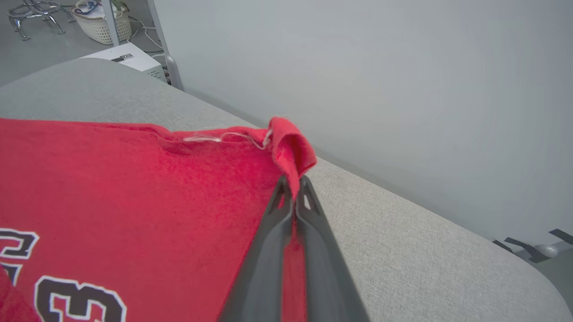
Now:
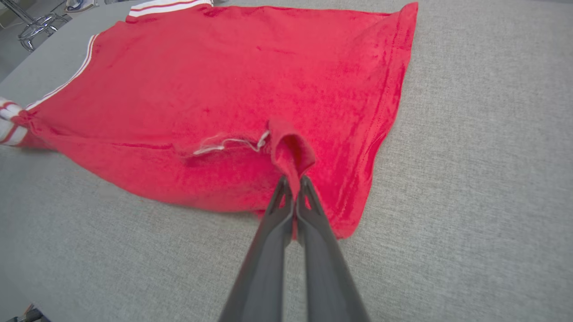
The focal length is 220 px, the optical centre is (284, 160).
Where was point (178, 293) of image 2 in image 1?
out of view
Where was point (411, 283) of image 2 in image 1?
out of view
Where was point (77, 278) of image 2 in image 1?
out of view
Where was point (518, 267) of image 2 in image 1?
out of view
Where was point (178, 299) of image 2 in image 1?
out of view
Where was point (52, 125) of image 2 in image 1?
out of view
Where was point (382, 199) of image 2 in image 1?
out of view
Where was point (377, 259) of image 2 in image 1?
out of view
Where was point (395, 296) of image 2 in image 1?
out of view
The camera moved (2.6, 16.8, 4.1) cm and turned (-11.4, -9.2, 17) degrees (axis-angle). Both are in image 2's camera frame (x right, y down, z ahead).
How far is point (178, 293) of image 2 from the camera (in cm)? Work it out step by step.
In image 1: out of view, so can't triangulate
Depth ≈ 16.5 cm
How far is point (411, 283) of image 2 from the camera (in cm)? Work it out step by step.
In image 1: out of view, so can't triangulate
Depth ≈ 13.4 cm
